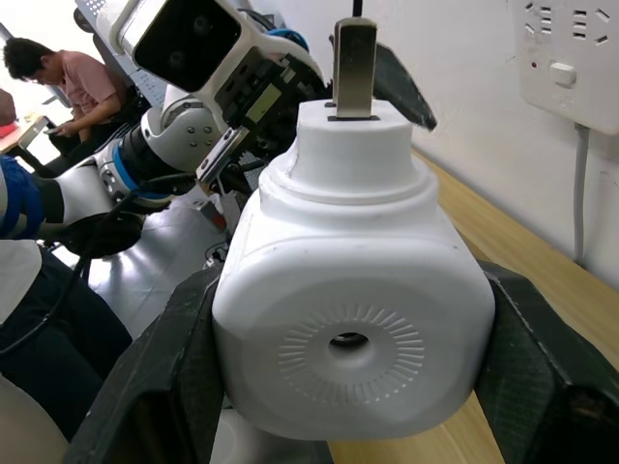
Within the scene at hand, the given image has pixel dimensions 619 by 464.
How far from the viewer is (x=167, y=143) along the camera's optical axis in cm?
28.2

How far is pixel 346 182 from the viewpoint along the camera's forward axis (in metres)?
0.069

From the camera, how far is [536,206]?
17.08 inches

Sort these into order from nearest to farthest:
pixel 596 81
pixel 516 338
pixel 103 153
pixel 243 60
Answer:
pixel 516 338, pixel 243 60, pixel 596 81, pixel 103 153

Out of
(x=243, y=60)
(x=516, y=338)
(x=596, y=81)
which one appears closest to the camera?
(x=516, y=338)

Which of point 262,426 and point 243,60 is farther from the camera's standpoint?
point 243,60

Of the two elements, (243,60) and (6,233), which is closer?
(243,60)

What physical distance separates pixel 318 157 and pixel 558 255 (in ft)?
1.433

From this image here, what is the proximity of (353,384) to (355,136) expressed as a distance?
52mm

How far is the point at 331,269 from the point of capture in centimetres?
6.7

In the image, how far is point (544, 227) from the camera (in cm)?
43.8

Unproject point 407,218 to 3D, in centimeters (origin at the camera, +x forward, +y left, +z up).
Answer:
(7.1, -1.8, 0.3)

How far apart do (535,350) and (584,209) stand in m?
0.372

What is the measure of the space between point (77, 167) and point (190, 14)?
242 mm

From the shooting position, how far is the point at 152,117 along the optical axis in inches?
11.39

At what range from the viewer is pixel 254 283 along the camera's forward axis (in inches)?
2.70

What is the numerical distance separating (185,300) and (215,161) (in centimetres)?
12.2

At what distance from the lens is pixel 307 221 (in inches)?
2.78

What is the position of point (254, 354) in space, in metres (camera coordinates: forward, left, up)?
(0.075, 0.011, -0.024)

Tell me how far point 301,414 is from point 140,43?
0.484ft

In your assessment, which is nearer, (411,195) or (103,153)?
(411,195)

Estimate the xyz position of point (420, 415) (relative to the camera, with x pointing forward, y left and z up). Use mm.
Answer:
(84, -25, -41)

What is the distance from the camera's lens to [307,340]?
75 mm
